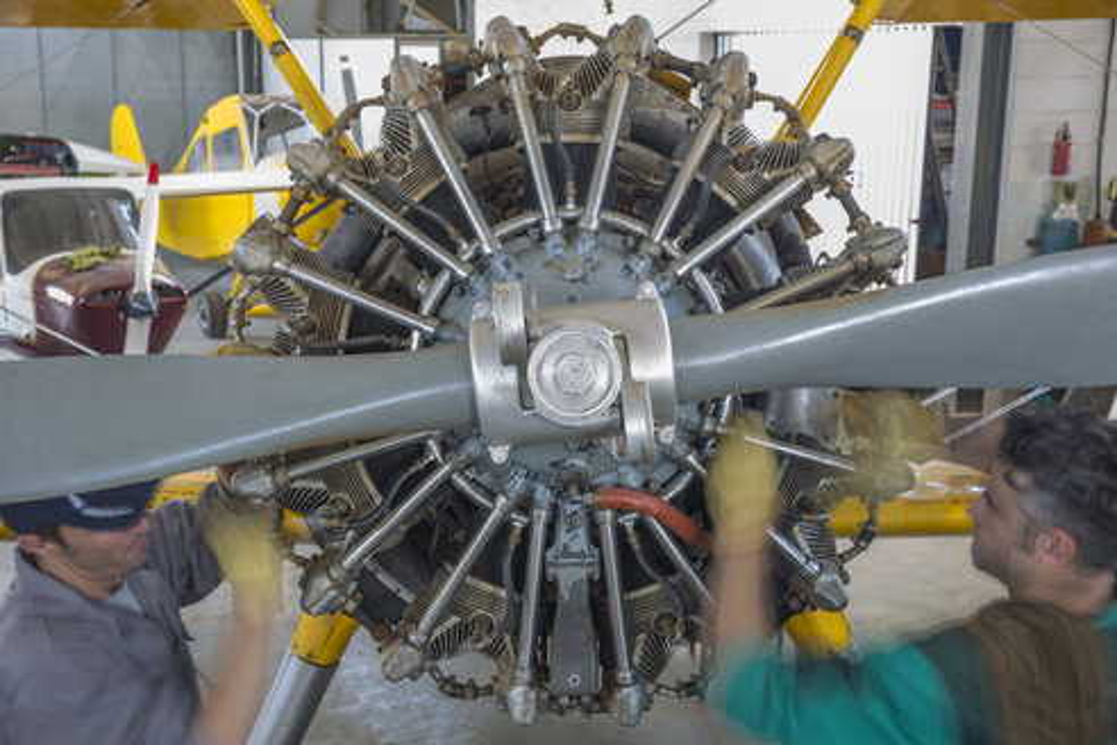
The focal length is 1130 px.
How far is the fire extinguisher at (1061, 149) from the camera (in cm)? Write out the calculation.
Endpoints: (1063, 122), (1059, 177)
Real span ≈ 37.8 cm
Span in pixels = √((1063 - 1059)² + (177 - 122)²) = 55 px
Depth = focal length · real span / span in pixels = 1130 · 37.8 / 55 = 776.6 cm
